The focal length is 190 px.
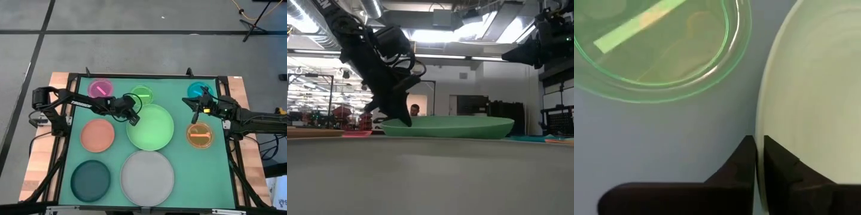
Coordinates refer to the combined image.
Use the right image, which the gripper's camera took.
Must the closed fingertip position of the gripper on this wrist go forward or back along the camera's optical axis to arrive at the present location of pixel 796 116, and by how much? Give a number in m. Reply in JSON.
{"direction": "forward", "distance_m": 0.020}

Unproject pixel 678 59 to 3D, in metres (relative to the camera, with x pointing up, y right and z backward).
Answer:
(0.039, -0.031, -0.162)

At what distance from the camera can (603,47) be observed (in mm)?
157

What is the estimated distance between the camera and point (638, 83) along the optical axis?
15.3 centimetres

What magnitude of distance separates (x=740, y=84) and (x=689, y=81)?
42mm

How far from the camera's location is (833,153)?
0.132 meters

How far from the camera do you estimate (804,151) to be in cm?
12.8

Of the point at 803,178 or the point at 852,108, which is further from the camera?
the point at 852,108

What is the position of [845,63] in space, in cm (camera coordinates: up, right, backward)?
(3.3, 9.6, -13.5)

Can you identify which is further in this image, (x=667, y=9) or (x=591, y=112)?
(x=667, y=9)

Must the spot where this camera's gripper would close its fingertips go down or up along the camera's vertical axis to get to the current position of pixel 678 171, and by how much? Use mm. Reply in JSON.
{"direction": "down", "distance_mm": 25}

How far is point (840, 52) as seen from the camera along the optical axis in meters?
0.134

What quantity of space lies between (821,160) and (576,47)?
198 mm

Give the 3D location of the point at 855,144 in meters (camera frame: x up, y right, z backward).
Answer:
(-0.028, 0.104, -0.135)

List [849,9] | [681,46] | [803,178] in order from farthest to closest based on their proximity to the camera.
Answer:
[681,46] → [849,9] → [803,178]

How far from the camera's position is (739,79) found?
163 millimetres

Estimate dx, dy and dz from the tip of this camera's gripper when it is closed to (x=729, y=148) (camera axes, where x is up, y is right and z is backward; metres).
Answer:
(-0.011, -0.012, -0.039)

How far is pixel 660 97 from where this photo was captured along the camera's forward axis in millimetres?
152

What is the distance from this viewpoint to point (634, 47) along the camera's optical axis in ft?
0.527

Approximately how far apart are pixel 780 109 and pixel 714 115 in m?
0.052

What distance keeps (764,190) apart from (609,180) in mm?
104

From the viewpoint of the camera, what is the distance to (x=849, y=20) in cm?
13.1

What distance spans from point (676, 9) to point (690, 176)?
0.462 feet

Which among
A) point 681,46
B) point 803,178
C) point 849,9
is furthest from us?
point 681,46

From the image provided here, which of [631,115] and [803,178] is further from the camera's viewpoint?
[631,115]

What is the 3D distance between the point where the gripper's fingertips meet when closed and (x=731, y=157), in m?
0.035

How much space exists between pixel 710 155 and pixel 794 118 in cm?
6.6
